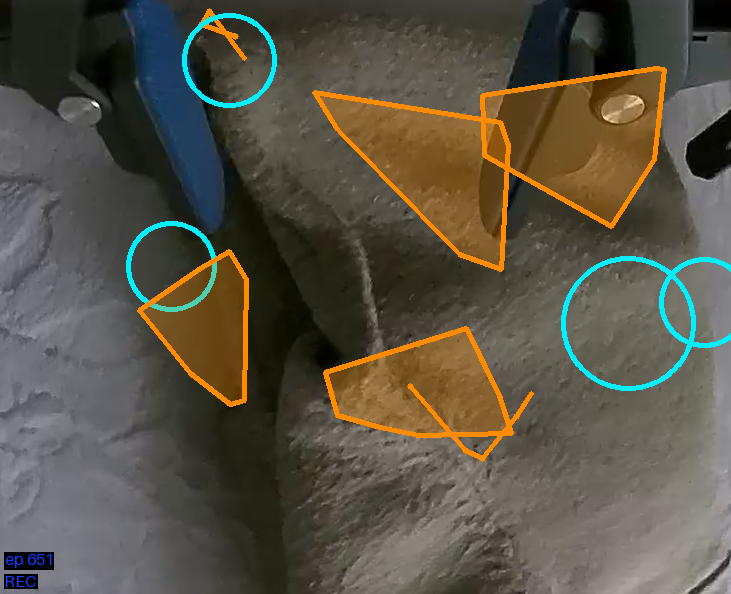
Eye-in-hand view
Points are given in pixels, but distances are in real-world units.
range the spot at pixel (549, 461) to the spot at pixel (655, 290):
8.1 cm
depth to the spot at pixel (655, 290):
20.9 cm
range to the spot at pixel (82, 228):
13.5 cm
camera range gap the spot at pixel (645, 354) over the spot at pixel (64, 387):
7.9 cm
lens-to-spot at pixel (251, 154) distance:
13.8 cm
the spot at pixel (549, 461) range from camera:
18.1 cm
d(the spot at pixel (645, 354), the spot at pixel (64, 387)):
19.5 cm
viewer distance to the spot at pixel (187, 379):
15.1 cm
